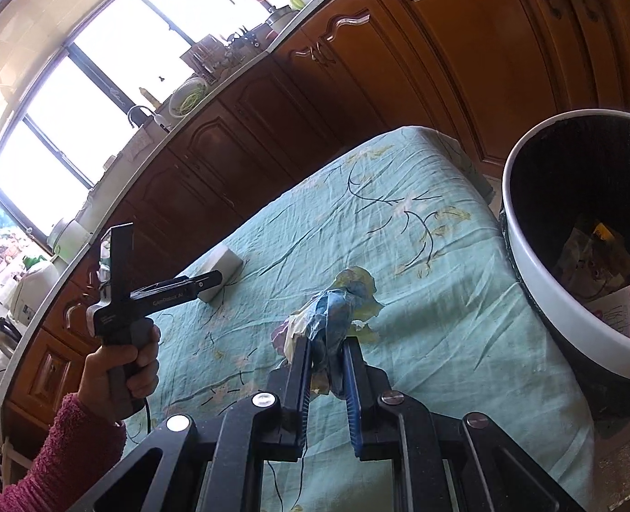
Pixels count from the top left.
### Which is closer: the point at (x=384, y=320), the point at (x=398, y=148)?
That would be the point at (x=384, y=320).

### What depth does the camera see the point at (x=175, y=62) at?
It's 1.469 m away.

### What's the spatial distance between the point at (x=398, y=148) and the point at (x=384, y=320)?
It comes to 0.206 m.

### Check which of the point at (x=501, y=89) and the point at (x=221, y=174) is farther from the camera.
That would be the point at (x=221, y=174).

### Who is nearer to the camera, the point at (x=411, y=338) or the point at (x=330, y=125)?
I'd say the point at (x=411, y=338).

